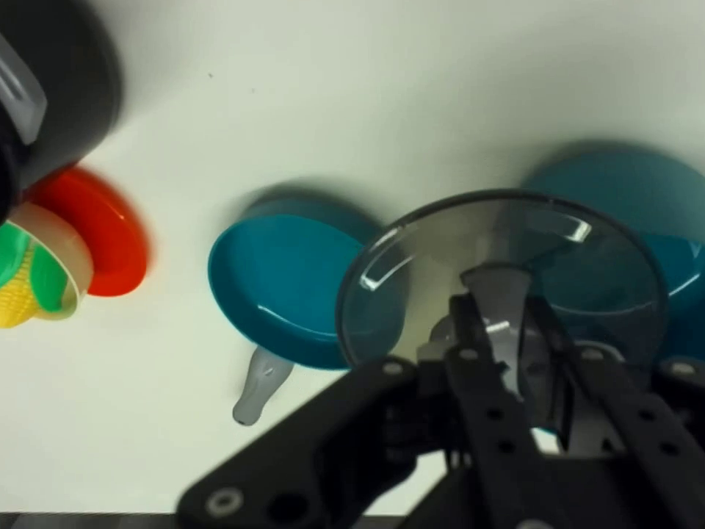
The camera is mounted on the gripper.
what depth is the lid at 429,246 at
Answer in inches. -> The depth is 6.6 inches.
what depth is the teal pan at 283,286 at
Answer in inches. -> The depth is 13.1 inches.
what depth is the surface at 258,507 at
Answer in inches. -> The depth is 3.3 inches.
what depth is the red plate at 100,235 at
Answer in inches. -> The depth is 13.4 inches.
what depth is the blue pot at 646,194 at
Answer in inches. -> The depth is 7.4 inches.
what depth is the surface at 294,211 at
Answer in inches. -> The depth is 10.8 inches.
